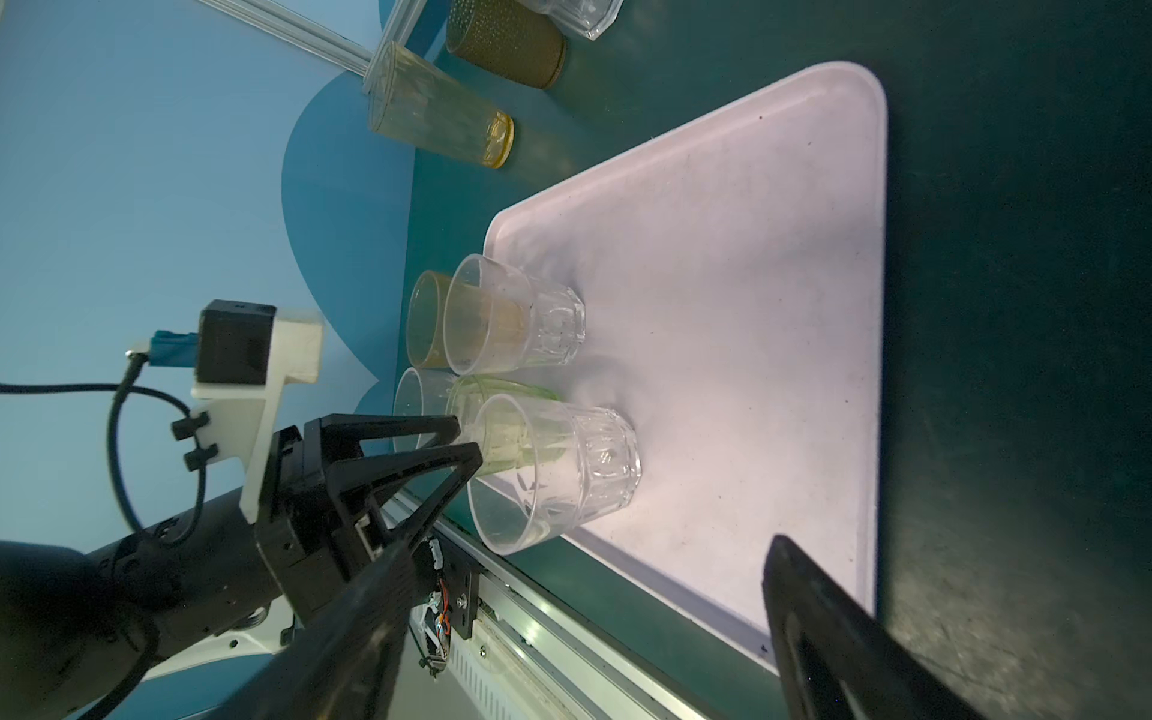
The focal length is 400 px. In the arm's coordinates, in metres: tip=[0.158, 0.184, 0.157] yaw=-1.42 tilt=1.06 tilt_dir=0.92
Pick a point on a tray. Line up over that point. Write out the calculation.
Tray: at (714, 241)
Where the gripper would land: (824, 491)
Offset right in the picture ≈ -0.045 m
Offset up in the picture ≈ 0.130 m
Picture right, in the arm's axes = (cos(yaw), sin(yaw)) = (cos(-1.42), sin(-1.42)) = (0.150, -0.989)
Picture up, in the arm's axes = (-sin(yaw), cos(yaw)) = (0.989, 0.150)
Move = offset right × picture right + offset up × picture up = -0.045 × (0.150, -0.989) + 0.130 × (0.989, 0.150) = (0.122, 0.064) m
Target = tip + move = (0.158, 0.184) + (0.122, 0.064) = (0.280, 0.248) m
Distance to move = √(0.122² + 0.064²) = 0.138 m
Lined up to begin with (within 0.02 m)? 0.138 ≥ 0.02, so no
